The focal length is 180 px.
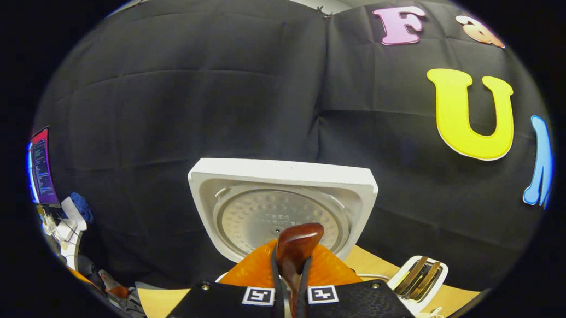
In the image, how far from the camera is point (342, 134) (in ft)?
2.080

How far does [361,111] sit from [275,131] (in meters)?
0.375

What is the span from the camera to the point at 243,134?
730 millimetres

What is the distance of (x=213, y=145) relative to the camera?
66.3 cm

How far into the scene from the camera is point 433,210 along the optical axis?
1.225 ft

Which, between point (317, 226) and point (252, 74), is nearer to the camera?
point (317, 226)

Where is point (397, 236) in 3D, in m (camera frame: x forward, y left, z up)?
(0.459, -0.396, -0.301)

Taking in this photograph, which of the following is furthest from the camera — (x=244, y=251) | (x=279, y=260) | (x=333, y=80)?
(x=333, y=80)

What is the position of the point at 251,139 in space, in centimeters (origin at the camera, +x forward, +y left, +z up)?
(75.6, 13.5, 9.6)

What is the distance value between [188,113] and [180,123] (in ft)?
0.172

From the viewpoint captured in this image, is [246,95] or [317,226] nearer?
[317,226]

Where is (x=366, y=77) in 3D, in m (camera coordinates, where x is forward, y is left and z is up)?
(0.506, -0.288, 0.326)

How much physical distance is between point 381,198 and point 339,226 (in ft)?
1.296

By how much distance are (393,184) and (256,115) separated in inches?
24.16

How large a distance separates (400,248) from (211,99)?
0.952 metres

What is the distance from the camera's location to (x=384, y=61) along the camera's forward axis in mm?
445

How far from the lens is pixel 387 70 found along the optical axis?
1.466 feet

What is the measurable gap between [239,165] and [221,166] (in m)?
0.022

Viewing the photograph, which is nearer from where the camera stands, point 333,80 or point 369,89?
point 369,89

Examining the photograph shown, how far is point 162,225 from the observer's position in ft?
1.812

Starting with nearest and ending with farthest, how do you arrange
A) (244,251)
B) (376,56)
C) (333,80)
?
(244,251) < (376,56) < (333,80)

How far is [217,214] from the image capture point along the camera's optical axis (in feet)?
0.743

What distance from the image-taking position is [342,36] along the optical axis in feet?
1.732
